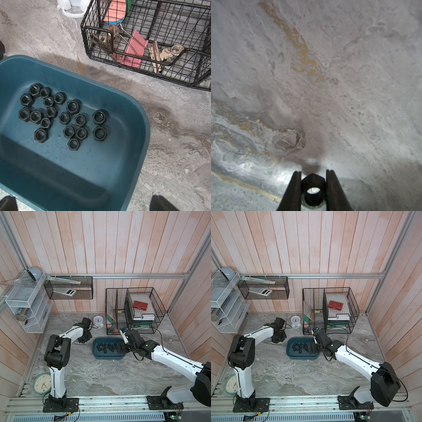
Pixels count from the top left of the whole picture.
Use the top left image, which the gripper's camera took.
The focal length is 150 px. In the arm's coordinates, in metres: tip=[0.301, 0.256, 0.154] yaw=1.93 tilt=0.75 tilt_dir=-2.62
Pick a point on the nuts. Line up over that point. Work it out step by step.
Nuts: at (51, 112)
Spot straight below the gripper: (99, 181)
Offset right in the image: about -0.083 m
Offset up in the image: about 0.104 m
Image right, in the arm's axes = (cos(yaw), sin(yaw)) = (cos(1.93), sin(1.93)) = (-0.352, 0.936)
Image up, in the arm's axes = (-sin(yaw), cos(yaw)) = (-0.936, -0.352)
Move = offset right * image right + offset up * image up = -0.083 * (-0.352, 0.936) + 0.104 * (-0.936, -0.352) = (-0.068, -0.114) m
Goal = tip + move = (0.301, 0.256) + (-0.068, -0.114) = (0.233, 0.142) m
Length of the move = sqrt((-0.068)^2 + (-0.114)^2) = 0.133 m
Lined up before the move (within 0.02 m)? 0.133 >= 0.02, so no
